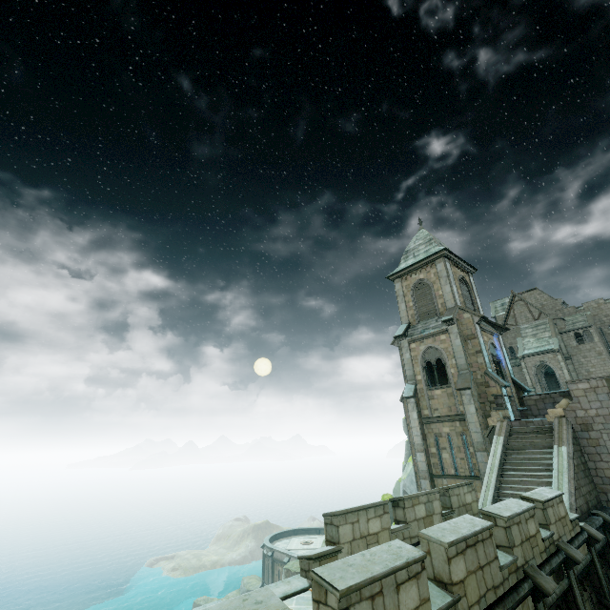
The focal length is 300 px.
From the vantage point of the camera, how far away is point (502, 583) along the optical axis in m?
6.75

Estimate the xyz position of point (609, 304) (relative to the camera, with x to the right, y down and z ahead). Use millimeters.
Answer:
(41716, -65, 41781)

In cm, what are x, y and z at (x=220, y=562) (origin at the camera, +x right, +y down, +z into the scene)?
(-1894, 5790, 6850)

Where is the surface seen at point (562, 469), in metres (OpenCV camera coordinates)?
(11.25, 7.18, 13.31)

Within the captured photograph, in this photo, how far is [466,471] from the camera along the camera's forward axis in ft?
63.3

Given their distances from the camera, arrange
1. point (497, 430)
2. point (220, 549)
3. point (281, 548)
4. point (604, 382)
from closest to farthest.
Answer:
point (604, 382) → point (497, 430) → point (281, 548) → point (220, 549)

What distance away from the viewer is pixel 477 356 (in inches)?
828

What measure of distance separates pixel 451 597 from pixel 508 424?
49.7ft

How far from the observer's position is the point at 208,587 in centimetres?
6191

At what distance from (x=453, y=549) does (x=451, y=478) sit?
16531mm

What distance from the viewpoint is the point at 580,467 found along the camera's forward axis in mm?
13961

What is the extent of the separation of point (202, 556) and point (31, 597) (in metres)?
42.1

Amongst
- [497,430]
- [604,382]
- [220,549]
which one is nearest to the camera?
[604,382]

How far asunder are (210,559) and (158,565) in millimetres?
11884

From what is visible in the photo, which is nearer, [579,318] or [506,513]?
[506,513]

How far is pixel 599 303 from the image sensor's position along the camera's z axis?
140ft

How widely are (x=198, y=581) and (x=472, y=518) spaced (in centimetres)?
8033

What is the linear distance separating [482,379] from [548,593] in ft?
48.9

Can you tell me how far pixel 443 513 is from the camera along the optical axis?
457 inches

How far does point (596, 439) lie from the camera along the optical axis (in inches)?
582

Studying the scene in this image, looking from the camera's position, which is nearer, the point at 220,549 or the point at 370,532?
the point at 370,532

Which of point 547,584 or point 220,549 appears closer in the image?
point 547,584

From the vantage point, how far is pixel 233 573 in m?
66.6
